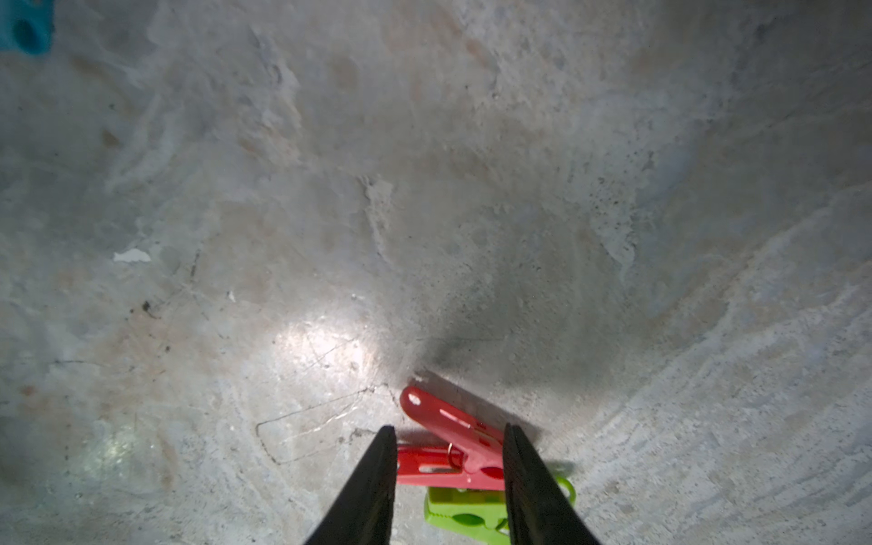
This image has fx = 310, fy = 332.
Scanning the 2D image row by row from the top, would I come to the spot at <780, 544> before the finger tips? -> Nope.
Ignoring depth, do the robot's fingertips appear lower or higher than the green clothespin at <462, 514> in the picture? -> The robot's fingertips are higher in the picture.
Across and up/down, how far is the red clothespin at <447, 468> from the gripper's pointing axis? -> The gripper should go 2 mm right and 22 mm down.
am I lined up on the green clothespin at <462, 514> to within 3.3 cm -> nope
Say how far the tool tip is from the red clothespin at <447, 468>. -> I'd put it at 24 mm.
